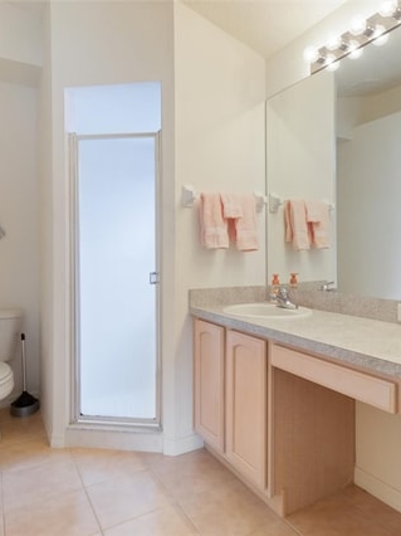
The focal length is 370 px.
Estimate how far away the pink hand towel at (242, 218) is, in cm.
223.4
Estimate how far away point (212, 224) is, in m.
2.121
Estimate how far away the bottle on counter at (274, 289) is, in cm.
229.9
